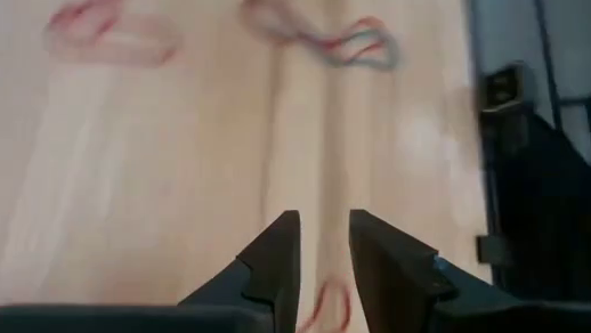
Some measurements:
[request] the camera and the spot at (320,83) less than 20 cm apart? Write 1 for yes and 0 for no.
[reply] 0
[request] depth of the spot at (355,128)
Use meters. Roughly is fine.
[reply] Approx. 0.31 m
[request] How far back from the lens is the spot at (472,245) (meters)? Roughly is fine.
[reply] Approx. 0.34 m
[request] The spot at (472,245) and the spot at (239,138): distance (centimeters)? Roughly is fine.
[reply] Approx. 24 cm
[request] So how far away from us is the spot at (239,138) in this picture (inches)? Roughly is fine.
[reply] Approx. 10 in
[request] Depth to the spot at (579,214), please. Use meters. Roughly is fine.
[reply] Approx. 0.42 m
